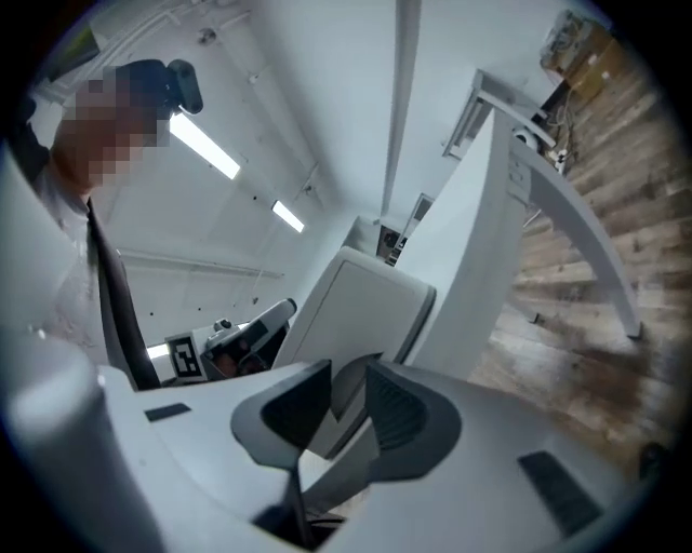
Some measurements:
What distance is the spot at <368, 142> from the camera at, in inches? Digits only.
81.1

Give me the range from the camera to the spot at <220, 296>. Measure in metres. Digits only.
3.030

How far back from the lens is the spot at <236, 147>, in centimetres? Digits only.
169.2

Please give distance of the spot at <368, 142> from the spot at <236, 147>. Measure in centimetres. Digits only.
196.0

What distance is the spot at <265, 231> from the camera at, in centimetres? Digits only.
331.4

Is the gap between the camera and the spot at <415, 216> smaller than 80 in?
no

